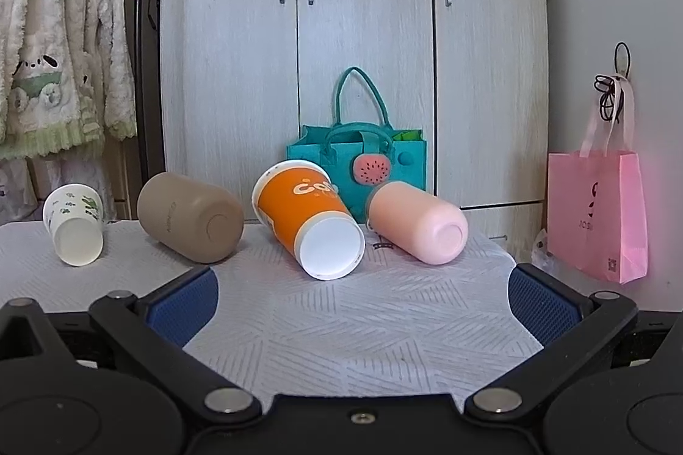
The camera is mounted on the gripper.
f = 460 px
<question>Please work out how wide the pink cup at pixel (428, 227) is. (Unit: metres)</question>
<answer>about 0.057 m</answer>
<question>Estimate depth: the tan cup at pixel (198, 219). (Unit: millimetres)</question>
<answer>about 381 mm</answer>
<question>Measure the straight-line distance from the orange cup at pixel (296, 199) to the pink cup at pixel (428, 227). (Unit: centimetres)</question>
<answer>about 12.0 cm</answer>
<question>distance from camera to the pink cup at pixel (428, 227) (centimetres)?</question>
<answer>about 39.4 cm</answer>
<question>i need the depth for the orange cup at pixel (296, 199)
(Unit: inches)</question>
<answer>about 15.9 in</answer>
